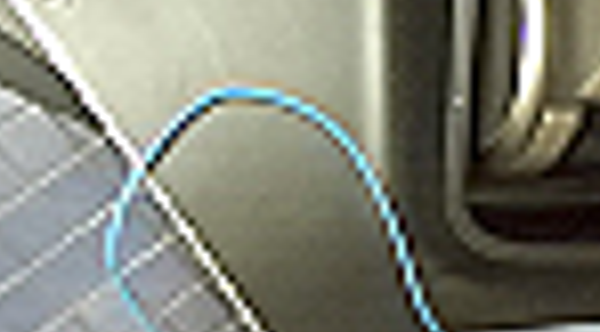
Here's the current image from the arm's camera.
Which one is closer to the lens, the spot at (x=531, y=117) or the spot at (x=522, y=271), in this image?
The spot at (x=531, y=117).
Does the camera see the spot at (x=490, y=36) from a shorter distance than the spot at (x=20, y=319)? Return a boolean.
True
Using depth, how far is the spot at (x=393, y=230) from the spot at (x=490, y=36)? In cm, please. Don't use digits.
Eleven centimetres.
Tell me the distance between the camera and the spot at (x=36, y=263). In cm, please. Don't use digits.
Seventy centimetres.
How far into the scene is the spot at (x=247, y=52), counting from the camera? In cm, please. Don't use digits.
Thirty-seven centimetres.
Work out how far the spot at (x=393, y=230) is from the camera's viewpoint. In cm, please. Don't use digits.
Thirty-eight centimetres.
